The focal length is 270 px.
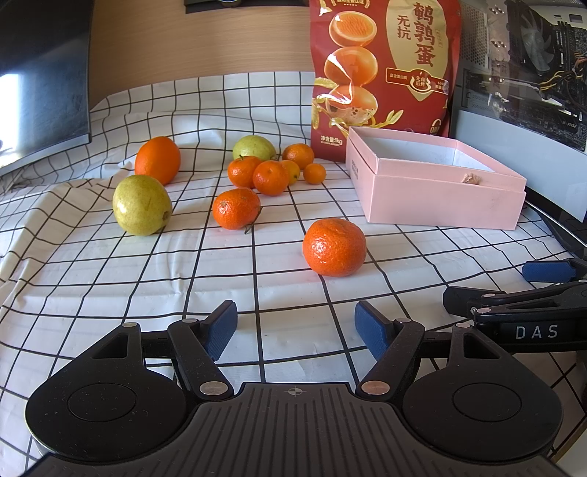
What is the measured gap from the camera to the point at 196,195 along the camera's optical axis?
33.6cm

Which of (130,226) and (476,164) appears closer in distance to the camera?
(130,226)

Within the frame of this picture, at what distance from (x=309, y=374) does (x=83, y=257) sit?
0.25m

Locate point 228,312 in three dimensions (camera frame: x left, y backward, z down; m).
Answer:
(0.031, -0.124, 0.033)

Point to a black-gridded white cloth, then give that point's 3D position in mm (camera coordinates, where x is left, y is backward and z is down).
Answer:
(109,278), at (156, -195, 31)

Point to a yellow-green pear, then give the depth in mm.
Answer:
(141, 204), 225 mm

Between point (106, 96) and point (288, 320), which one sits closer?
point (288, 320)

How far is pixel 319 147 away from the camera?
18.25 inches

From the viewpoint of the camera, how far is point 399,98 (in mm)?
378

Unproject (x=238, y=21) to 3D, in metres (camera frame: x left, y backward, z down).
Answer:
(0.101, -0.379, -0.408)

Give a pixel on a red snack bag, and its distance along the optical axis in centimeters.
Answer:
(381,66), 35.6 centimeters

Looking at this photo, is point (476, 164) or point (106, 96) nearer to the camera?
point (476, 164)

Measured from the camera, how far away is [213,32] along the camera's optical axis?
0.38m

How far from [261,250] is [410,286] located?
124mm

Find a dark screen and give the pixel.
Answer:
(40,73)

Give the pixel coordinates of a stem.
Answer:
(248, 230)

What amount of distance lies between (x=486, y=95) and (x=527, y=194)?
247 mm

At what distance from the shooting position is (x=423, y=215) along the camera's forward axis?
0.26m

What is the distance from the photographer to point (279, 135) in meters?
0.46

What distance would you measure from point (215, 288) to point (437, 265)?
0.18 metres

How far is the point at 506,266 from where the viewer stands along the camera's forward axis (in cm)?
20.2

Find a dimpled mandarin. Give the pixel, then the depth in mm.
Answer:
(334,246), 181 mm

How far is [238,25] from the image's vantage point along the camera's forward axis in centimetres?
38.4
